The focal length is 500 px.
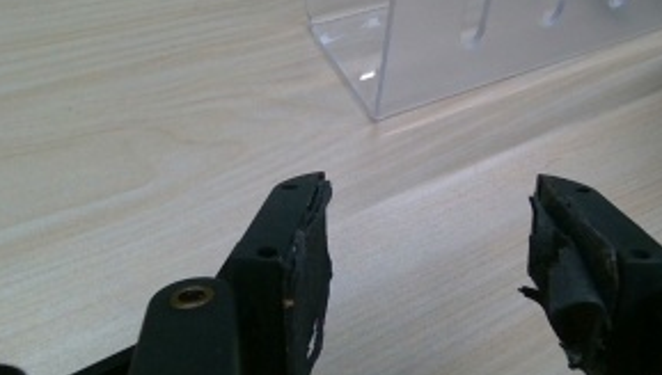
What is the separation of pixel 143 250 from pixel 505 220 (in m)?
0.119

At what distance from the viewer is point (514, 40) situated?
0.610ft

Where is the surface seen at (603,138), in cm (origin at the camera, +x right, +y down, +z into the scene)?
(11.2, -2.0, 19.2)

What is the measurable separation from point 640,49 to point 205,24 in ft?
0.675

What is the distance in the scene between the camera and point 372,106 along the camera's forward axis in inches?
7.73

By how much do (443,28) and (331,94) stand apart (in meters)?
0.056

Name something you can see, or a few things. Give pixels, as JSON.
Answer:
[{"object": "clear acrylic rack", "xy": [475, 19]}]

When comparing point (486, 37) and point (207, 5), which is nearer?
point (486, 37)

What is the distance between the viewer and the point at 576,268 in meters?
0.080

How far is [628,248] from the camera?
71 mm

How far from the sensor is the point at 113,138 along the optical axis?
0.610 feet

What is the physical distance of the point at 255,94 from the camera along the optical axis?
200 mm

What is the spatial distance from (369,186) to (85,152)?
9.9 cm

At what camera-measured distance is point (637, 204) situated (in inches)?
6.82

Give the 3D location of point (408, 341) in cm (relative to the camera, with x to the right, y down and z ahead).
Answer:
(2.3, 4.5, 14.3)

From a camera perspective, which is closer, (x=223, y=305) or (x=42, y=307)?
(x=223, y=305)

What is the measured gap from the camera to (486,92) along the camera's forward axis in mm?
205

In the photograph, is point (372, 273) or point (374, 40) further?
point (374, 40)
